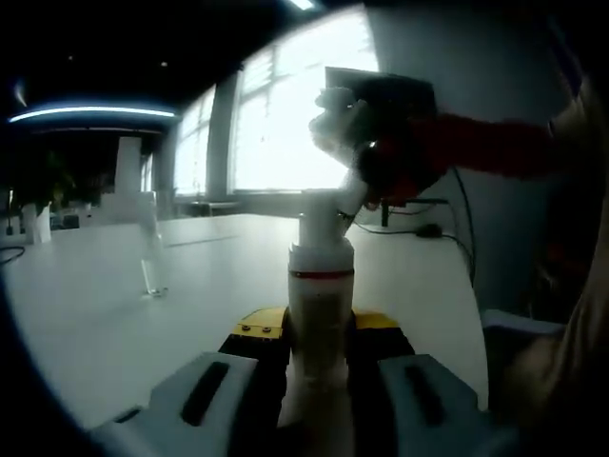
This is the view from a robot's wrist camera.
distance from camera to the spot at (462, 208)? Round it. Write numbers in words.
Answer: eighty-five centimetres
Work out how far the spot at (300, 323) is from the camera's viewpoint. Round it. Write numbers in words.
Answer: nine centimetres
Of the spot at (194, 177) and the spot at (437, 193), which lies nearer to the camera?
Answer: the spot at (437, 193)
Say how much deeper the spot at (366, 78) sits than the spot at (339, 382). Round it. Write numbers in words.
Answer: seventy-two centimetres
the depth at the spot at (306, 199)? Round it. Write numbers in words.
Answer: nine centimetres
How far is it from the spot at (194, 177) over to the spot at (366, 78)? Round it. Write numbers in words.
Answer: two hundred ninety-nine centimetres
